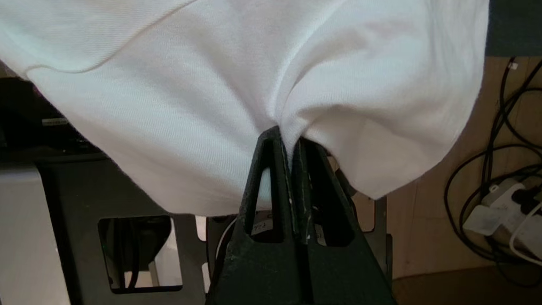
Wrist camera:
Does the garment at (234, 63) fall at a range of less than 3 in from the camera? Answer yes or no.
No
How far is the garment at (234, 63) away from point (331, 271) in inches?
4.0
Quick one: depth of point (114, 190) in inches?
8.6
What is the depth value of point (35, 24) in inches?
6.2
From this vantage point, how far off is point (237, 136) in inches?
5.9
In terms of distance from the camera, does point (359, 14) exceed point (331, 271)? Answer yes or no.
Yes
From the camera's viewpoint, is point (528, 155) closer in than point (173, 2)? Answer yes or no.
No
